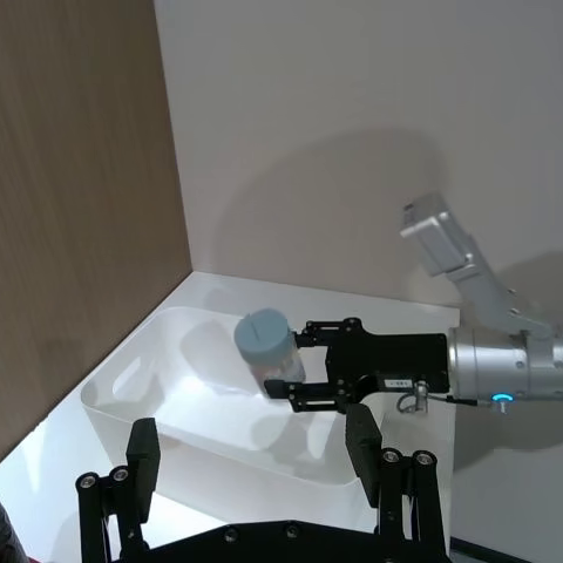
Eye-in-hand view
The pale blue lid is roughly 0.05 m across.
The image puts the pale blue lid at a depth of 0.39 m.
